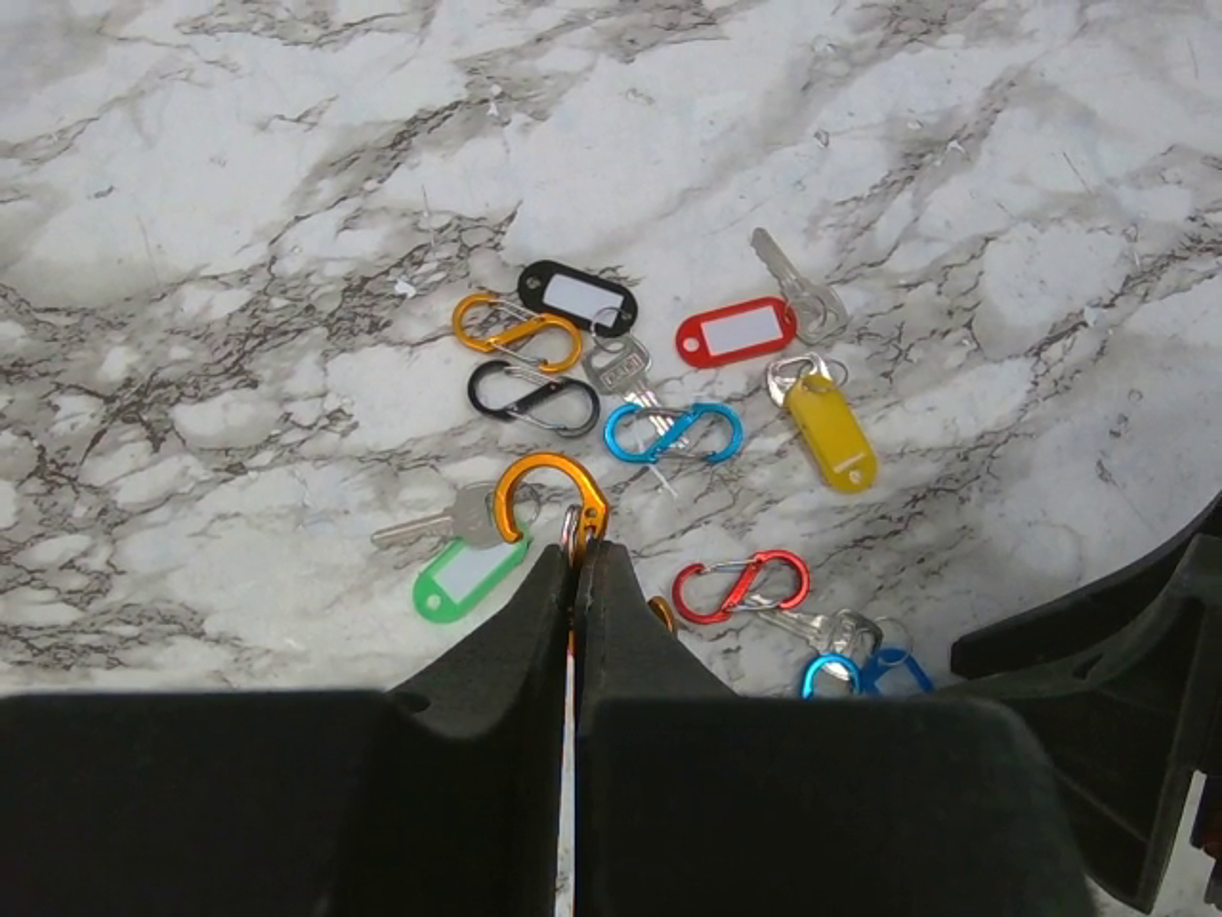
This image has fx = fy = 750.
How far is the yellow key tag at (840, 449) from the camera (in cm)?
28.7
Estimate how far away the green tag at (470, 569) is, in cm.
28.3
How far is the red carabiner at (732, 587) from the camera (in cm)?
27.9
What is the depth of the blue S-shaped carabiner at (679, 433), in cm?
28.1
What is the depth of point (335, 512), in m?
0.277
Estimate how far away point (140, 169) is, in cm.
29.8
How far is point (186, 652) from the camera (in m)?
0.266
